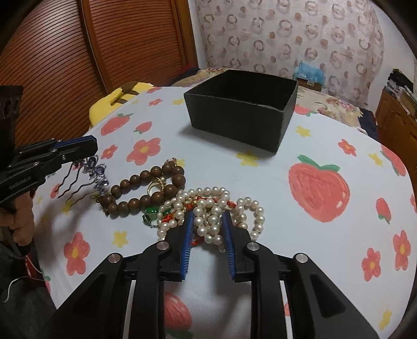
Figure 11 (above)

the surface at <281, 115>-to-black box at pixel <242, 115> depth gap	3 centimetres
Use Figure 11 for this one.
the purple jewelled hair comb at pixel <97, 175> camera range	15 centimetres
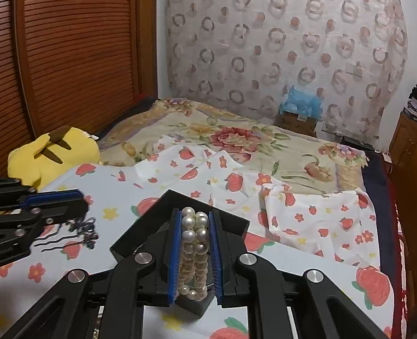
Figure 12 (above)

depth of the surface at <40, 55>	60 centimetres
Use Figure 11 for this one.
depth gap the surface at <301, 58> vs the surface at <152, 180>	106 centimetres
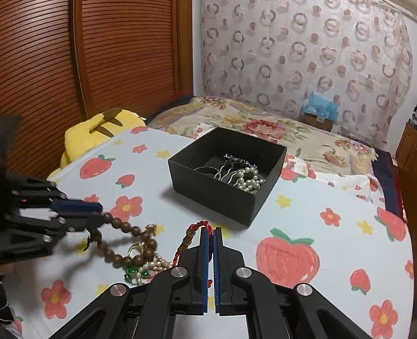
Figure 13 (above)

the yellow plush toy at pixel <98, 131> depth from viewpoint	67 centimetres
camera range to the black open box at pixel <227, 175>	31 centimetres
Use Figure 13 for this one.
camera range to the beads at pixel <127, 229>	20 centimetres
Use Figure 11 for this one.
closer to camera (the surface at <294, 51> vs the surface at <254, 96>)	The surface at <254, 96>
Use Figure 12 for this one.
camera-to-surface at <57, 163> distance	60 centimetres
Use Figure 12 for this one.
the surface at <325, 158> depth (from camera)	105 centimetres
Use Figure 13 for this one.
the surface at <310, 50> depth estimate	145 centimetres
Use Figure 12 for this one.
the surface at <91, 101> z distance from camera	96 centimetres
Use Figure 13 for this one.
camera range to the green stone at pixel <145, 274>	18 centimetres
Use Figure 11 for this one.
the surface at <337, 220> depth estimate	11 centimetres
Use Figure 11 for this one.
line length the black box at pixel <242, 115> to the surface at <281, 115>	4 centimetres
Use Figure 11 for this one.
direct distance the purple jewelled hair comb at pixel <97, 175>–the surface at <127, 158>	7 centimetres
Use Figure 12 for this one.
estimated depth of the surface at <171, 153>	92 centimetres
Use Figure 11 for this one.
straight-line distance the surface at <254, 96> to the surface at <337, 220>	23 centimetres
